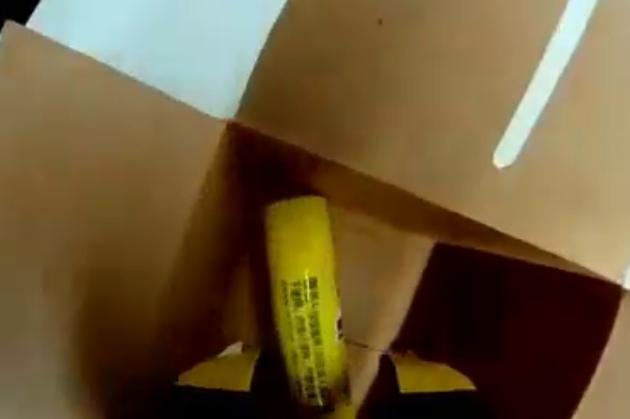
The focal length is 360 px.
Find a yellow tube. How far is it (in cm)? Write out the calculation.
Location: (304, 307)
Edges: (273, 328), (341, 320)
Span in pixels = sqrt((341 - 273)**2 + (328 - 320)**2) = 68 px
Real span ~ 2.2 cm
Distance = focal length * real span / span in pixels = 360 * 2.2 / 68 = 11.6 cm
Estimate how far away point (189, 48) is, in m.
0.15
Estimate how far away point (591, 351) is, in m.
0.07
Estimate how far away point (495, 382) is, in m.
0.10
